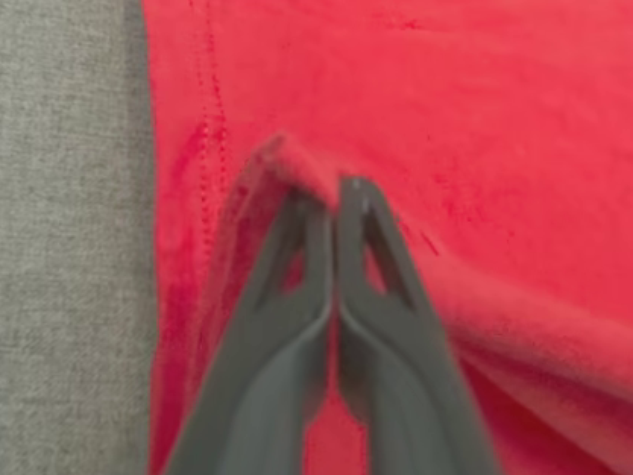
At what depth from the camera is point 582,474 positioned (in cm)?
18.3

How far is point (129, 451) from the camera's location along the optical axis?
0.504 ft

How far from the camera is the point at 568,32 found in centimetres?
24.2

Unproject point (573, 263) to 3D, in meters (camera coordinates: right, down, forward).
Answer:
(0.070, 0.007, 0.205)

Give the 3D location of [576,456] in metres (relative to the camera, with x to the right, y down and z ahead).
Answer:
(0.062, 0.052, 0.183)

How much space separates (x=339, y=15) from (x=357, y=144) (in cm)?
4.1

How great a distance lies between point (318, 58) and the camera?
20.0cm

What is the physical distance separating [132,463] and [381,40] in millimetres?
131

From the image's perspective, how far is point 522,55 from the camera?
23.1 centimetres

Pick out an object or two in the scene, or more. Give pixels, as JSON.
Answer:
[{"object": "red hem", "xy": [267, 164]}]

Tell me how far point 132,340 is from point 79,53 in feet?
0.247

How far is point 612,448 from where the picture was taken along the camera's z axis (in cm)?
17.7

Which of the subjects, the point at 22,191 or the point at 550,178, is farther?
the point at 550,178

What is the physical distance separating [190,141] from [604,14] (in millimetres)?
165

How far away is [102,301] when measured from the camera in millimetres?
162

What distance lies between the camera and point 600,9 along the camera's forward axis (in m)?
0.252
